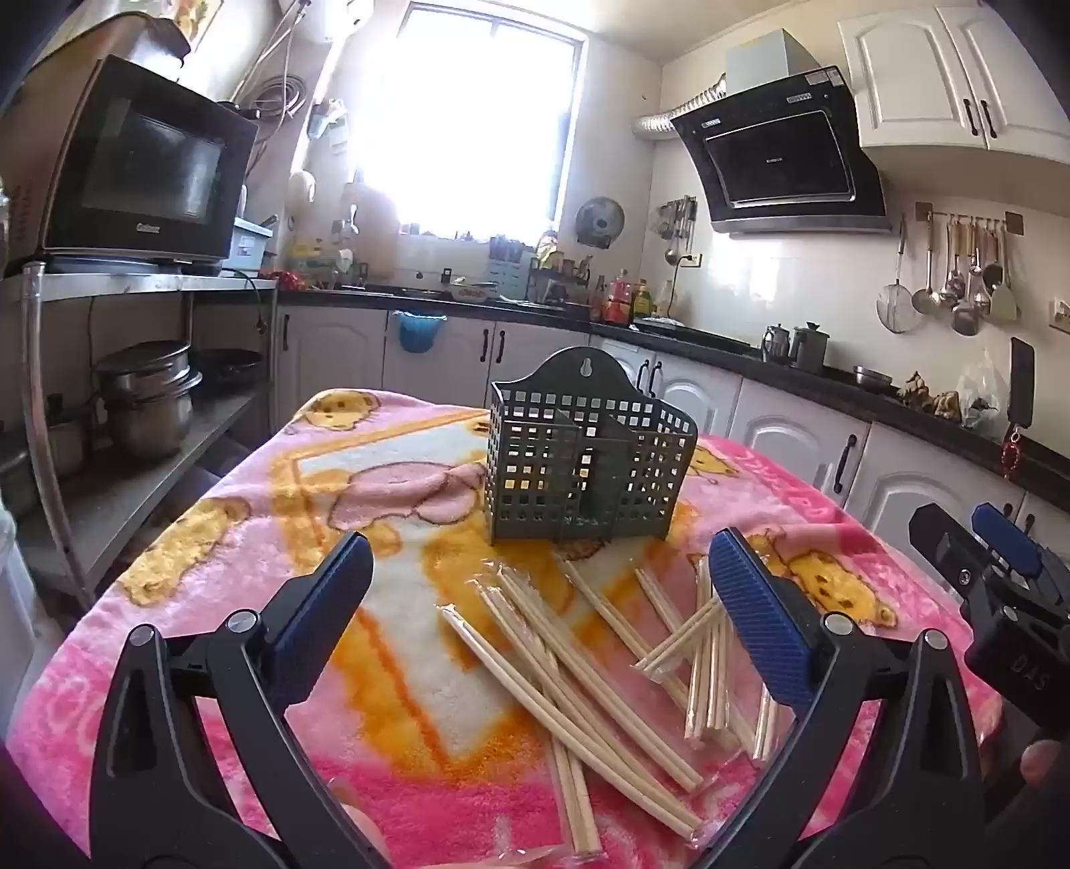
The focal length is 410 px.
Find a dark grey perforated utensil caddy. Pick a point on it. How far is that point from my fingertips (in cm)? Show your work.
Where the fingertips would meet: pixel (533, 534), depth: about 13.1 cm
Dark grey perforated utensil caddy: pixel (588, 456), depth: about 34.2 cm
Forward = object depth - fingertip depth = 34.2 - 13.1 = 21.1 cm
Right of the fingertips: about 4.6 cm
Down from the fingertips: about -0.9 cm
Straight-line distance = sqrt(forward^2 + right^2 + down^2) = sqrt(21.1^2 + 4.6^2 + (-0.9)^2) = 21.6 cm
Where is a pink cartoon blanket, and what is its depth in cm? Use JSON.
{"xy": [402, 719], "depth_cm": 15.8}
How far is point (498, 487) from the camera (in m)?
0.325
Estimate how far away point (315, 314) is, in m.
1.283
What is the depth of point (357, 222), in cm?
165.9
